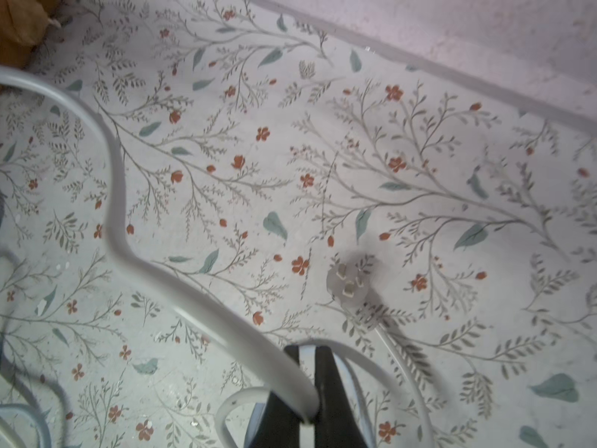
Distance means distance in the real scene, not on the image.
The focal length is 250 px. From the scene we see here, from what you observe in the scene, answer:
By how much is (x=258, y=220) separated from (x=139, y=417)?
20.6 cm

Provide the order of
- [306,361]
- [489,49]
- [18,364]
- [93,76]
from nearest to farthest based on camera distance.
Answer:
[306,361] → [489,49] → [18,364] → [93,76]

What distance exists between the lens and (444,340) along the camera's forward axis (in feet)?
0.68

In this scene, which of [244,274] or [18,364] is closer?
[244,274]

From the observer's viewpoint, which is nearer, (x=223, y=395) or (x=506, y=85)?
(x=223, y=395)

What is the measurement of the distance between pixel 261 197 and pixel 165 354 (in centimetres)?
17.2

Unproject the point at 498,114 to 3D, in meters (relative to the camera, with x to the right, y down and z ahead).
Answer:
(0.196, -0.099, 0.235)

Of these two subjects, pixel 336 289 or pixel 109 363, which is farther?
pixel 109 363

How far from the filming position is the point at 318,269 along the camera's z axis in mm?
239

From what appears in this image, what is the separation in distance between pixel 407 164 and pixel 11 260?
0.47 meters

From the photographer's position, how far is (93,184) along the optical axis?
0.31 metres

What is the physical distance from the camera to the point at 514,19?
218mm

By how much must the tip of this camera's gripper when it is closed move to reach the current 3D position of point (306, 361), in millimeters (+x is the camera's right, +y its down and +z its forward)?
(4, 65, 128)

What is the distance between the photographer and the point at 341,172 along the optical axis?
0.835 feet

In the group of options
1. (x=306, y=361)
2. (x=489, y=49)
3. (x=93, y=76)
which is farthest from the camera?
(x=93, y=76)

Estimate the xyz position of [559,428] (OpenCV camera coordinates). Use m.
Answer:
(0.194, 0.142, 0.181)

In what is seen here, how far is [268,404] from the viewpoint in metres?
0.07

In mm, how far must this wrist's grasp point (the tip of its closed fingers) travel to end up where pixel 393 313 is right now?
149

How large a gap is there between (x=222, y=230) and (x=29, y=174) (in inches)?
11.30

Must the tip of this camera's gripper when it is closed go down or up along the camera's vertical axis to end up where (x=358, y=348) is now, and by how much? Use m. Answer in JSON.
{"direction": "down", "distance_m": 0.053}

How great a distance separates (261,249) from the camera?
0.25 m

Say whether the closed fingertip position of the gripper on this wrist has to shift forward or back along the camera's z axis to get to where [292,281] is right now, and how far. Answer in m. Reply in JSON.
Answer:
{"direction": "forward", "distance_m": 0.146}

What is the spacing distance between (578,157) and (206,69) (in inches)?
15.78

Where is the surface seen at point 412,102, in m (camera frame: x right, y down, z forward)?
(0.119, -0.118, 0.255)

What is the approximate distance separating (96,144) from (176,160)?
120 mm

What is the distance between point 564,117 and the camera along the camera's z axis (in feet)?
0.76

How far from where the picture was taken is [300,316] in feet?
0.77
